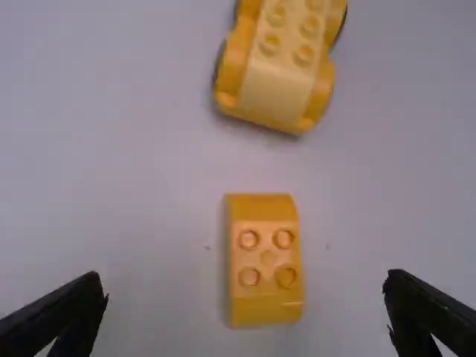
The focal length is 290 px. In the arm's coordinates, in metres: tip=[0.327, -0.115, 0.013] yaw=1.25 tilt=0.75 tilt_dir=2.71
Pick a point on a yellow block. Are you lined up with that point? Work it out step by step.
Yellow block: pixel (267, 260)
Where the gripper would land if lowered vertically: (238, 282)
Gap right in the picture ≈ 0.013 m
Gap up in the picture ≈ 0.009 m
Picture right, in the arm's axes = (cos(yaw), sin(yaw)) = (cos(1.25), sin(1.25)) = (0.315, 0.949)
Picture up, in the arm's axes = (-sin(yaw), cos(yaw)) = (-0.949, 0.315)
Move = gap right × picture right + gap up × picture up = 0.013 × (0.315, 0.949) + 0.009 × (-0.949, 0.315) = (-0.004, 0.015) m
New position = tip + move = (0.327, -0.115) + (-0.004, 0.015) = (0.323, -0.100) m
Length of the move = √((-0.004)² + 0.015²) = 0.016 m
Lined up (within 0.02 m)? 0.016 < 0.02, so yes
